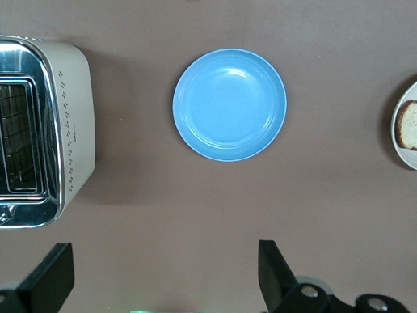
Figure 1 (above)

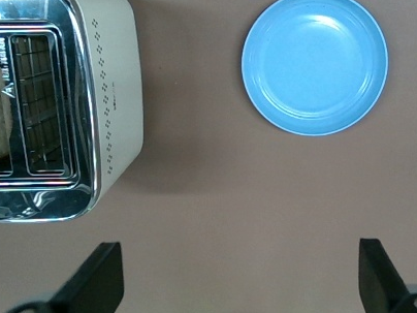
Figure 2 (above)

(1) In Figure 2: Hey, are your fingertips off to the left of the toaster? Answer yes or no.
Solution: No.
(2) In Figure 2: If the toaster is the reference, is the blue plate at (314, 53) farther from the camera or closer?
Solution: farther
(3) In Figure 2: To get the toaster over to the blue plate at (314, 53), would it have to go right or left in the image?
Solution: right
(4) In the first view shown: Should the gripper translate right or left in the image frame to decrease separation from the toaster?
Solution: left
